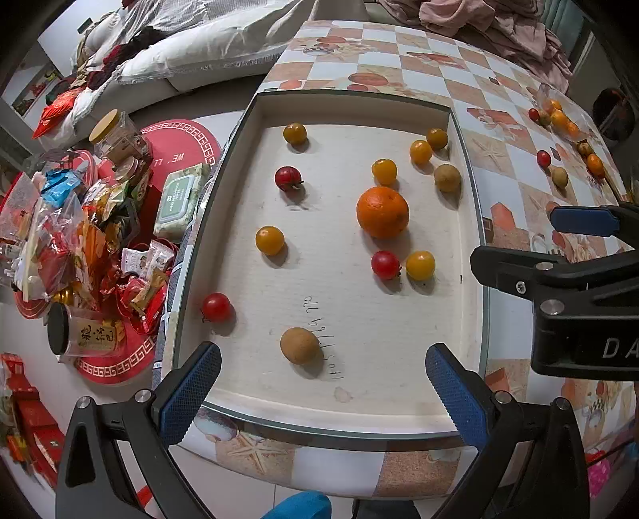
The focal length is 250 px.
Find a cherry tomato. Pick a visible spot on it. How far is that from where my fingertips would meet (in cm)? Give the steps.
Where the fingertips would meet: pixel (321, 336), depth ≈ 13.1 cm
Cherry tomato: pixel (384, 264), depth ≈ 16.4 cm
Forward = object depth − fingertip depth = 16.4 − 13.1 = 3.3 cm
Right of the fingertips ≈ 4.3 cm
Down from the fingertips ≈ -4.1 cm
Straight-line distance = √(forward² + right² + down²) = √(3.3² + 4.3² + (-4.1)²) = 6.8 cm
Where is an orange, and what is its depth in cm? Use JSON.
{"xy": [382, 209], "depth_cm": 15.7}
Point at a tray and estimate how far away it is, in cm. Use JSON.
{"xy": [371, 390], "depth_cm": 15.7}
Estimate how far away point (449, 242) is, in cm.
18.2
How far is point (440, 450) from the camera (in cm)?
13.8
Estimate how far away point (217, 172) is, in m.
0.178
